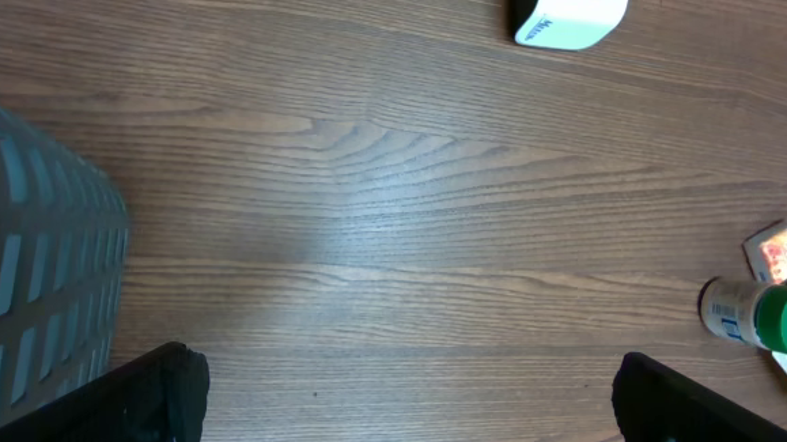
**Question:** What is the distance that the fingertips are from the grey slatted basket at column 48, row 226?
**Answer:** 16.2 cm.

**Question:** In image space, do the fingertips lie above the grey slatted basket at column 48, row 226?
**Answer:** No.

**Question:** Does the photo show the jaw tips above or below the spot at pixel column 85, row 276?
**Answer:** Below.

